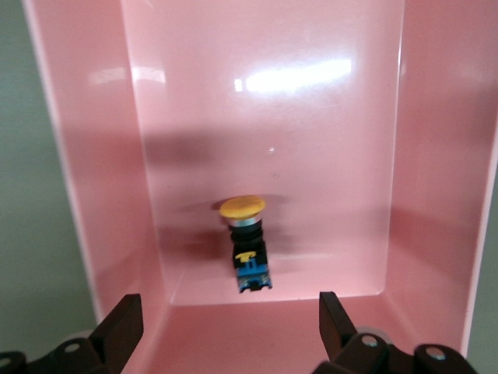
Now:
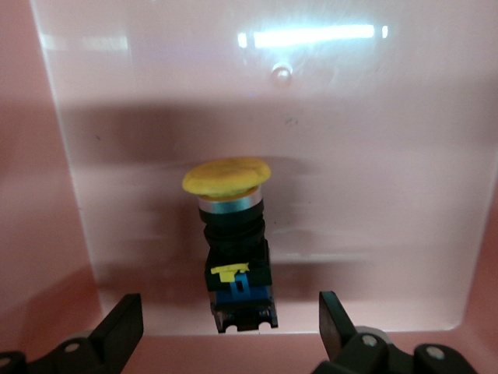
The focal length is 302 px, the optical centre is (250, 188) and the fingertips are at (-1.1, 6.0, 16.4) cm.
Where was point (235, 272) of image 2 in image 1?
[248, 256]
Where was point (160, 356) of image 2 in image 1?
[202, 315]
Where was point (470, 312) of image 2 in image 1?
[388, 281]
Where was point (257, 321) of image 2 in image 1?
[260, 286]
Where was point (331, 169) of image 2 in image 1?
[299, 200]
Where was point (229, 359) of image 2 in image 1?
[244, 315]
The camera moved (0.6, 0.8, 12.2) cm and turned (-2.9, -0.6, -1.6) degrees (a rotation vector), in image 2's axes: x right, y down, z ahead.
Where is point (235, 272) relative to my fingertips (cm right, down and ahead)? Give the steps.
In image 1: (248, 256)
Lens distortion: small
Without the rotation = (248, 256) rotated by (2.9, 0.6, 1.6) degrees = (250, 240)
Parallax in y = 240 - 272 = -32 px
Pixels from centre = 240 - 188 = 52 px
Depth = (focal length × move down - pixels from centre × move ahead) / parallax = (302 × 0.8 - 52 × 12.2) / (-32) = (241.6 - 634.4) / (-32) = -392.8 / (-32) = 12.3 cm
Right of the camera = (x - centre x) × depth / focal length = (235 - 250) × 12.3 / 302 = -0.6 cm
Down from the camera = (y - centre y) × depth / focal length = (272 - 188) × 12.3 / 302 = 3.4 cm
Offset = (right, down, depth) - fingertips = (-0.6, 3.4, 12.3) - (-1.1, 6.0, 16.4) = (0.5, -2.6, -4.1) cm
If I closed now, would that point be between the fingertips? no
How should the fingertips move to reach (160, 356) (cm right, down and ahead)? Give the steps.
In image 1: (202, 315)
Lens distortion: small
Without the rotation = (202, 315) rotated by (2.9, 0.6, 1.6) degrees = (203, 296)
Parallax in y = 296 - 356 = -60 px
Pixels from centre = 296 - 188 = 108 px
Depth = (focal length × move down - pixels from centre × move ahead) / parallax = (302 × 0.8 - 108 × 12.2) / (-60) = (241.6 - 1317.6) / (-60) = -1076 / (-60) = 17.9 cm
Right of the camera = (x - centre x) × depth / focal length = (160 - 250) × 17.9 / 302 = -5.3 cm
Down from the camera = (y - centre y) × depth / focal length = (356 - 188) × 17.9 / 302 = 10.0 cm
Offset = (right, down, depth) - fingertips = (-5.3, 10.0, 17.9) - (-1.1, 6.0, 16.4) = (-4.2, 4.0, 1.5) cm
If I closed now, would that point be between the fingertips? no
